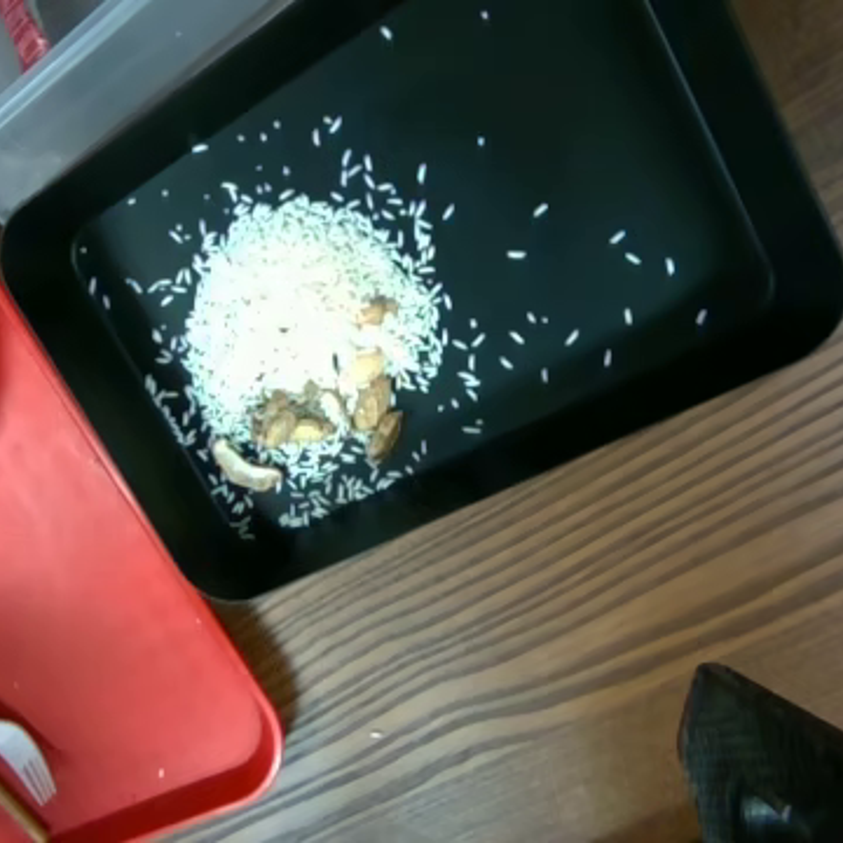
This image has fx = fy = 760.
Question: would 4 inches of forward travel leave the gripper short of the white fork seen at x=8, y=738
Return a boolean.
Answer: true

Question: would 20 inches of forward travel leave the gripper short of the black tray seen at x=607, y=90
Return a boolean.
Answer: false

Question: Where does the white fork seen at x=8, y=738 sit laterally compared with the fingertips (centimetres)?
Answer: That's 17.4 centimetres left.

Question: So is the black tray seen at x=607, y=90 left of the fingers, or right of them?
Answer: Confirmed: right.

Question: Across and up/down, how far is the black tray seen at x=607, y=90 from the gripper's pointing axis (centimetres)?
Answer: You'd move 10.4 centimetres right and 6.6 centimetres up.

